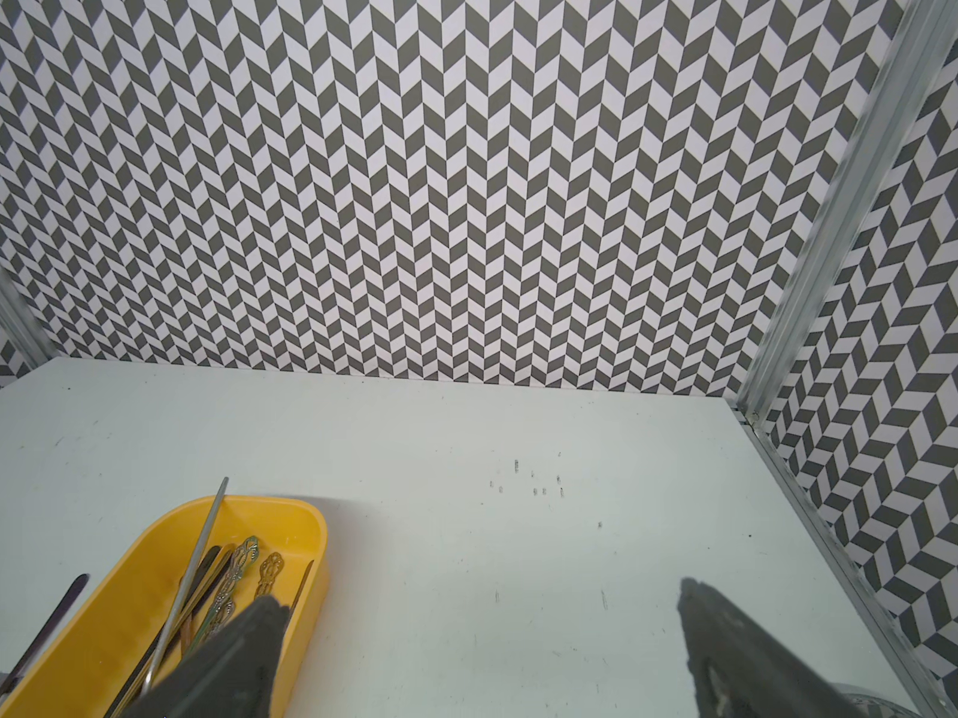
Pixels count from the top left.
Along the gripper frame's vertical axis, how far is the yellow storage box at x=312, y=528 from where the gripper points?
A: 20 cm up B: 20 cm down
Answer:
B: 20 cm down
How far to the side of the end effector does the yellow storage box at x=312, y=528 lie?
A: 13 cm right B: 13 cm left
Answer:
B: 13 cm left
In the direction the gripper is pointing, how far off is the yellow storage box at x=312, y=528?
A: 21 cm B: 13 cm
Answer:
A: 21 cm
